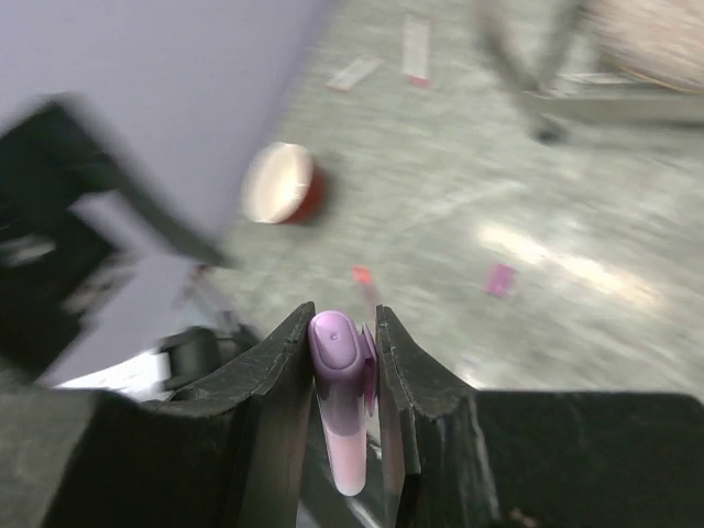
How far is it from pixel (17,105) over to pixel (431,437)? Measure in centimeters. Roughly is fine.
In the real scene, pixel (17,105) and pixel (431,437) are separated by 71 centimeters, point to point.
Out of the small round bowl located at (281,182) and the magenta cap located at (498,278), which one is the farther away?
Of the pair the small round bowl located at (281,182) and the magenta cap located at (498,278), the one farther out is the small round bowl.
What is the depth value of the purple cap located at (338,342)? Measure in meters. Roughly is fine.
From where the picture was taken, the purple cap located at (338,342) is about 0.12 meters away.
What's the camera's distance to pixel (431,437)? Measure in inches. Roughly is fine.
Relative to the camera, pixel (431,437) sits at a depth of 2 inches.
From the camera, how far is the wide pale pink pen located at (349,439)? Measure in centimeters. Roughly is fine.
The wide pale pink pen located at (349,439) lies at roughly 14 centimeters from the camera.
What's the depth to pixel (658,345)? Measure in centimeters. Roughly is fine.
Looking through the camera, pixel (658,345) is about 33 centimeters away.
